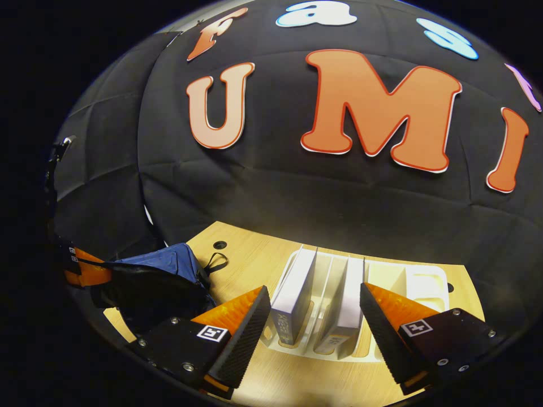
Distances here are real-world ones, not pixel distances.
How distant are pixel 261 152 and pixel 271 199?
0.551 ft

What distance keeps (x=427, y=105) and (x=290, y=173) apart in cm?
40.2

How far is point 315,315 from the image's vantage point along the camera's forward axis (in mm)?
344

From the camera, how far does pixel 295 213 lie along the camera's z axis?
55.5 centimetres

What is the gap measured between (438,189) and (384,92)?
299 millimetres

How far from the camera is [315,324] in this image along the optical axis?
32.7 cm

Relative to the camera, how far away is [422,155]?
0.938ft

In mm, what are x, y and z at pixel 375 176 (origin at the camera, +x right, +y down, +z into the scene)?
(246, -76, 376)

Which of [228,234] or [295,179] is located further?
[228,234]

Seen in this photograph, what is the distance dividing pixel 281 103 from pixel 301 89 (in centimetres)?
6.4

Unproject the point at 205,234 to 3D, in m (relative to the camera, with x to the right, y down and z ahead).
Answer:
(-0.288, 0.144, 0.729)

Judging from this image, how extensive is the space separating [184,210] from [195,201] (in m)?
0.079

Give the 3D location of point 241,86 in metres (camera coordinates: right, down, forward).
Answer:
(-0.100, -0.355, 0.390)

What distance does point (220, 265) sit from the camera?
0.549m

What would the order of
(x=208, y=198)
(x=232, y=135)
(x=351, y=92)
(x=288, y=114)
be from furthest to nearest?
(x=208, y=198) → (x=232, y=135) → (x=288, y=114) → (x=351, y=92)

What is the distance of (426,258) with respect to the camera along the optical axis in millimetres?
428

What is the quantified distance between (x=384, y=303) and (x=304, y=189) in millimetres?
419

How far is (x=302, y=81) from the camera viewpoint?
32.7 centimetres

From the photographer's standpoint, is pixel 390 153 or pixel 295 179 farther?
pixel 295 179

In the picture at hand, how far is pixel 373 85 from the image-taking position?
0.260m

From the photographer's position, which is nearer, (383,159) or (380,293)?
(380,293)

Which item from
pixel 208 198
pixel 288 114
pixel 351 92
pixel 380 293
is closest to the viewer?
pixel 380 293

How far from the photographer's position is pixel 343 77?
11.00 inches
